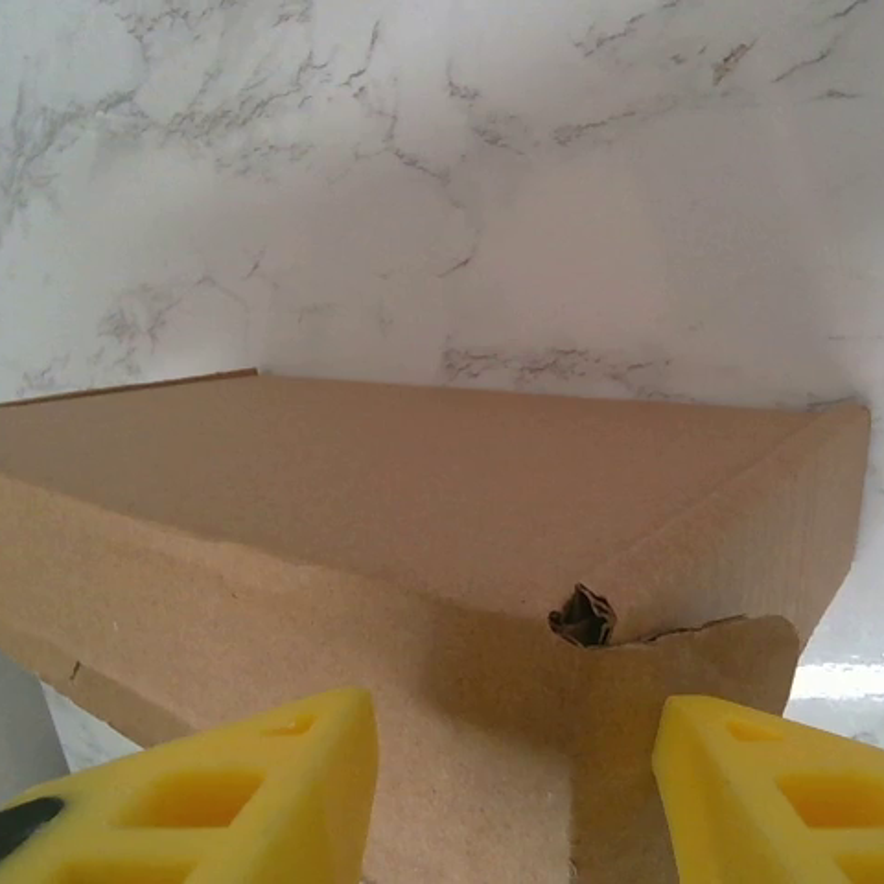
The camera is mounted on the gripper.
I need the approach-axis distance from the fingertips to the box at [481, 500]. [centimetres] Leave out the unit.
5.1

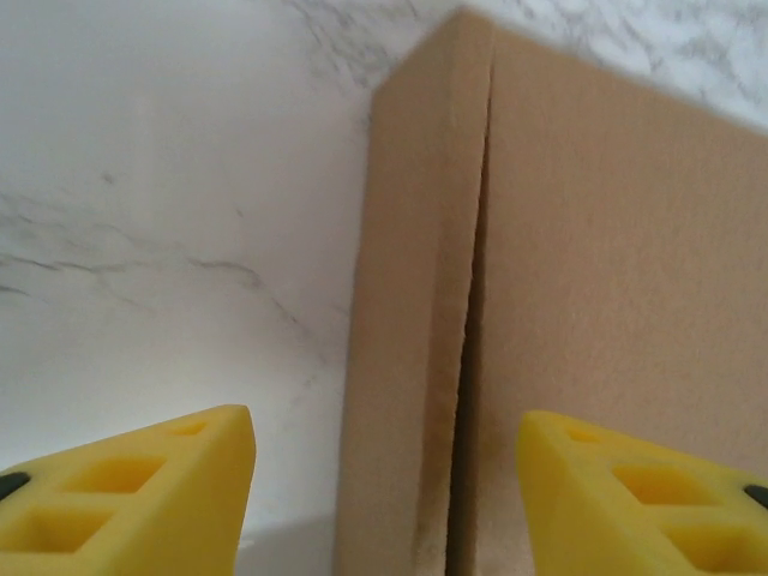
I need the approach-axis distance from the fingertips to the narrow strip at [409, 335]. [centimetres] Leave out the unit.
1.9

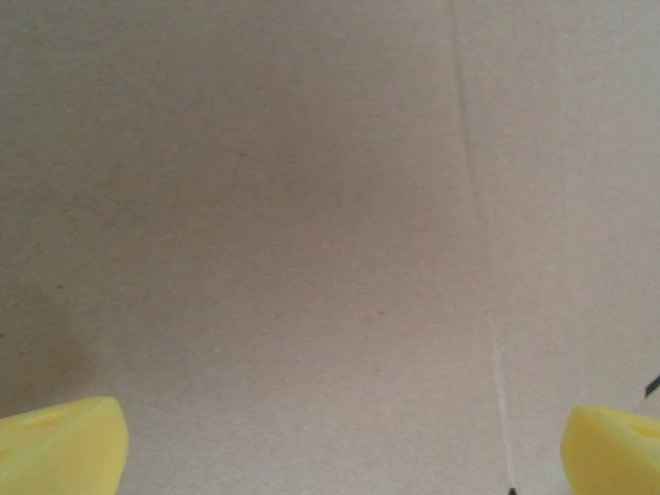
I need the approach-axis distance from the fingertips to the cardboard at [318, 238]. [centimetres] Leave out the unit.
5.8

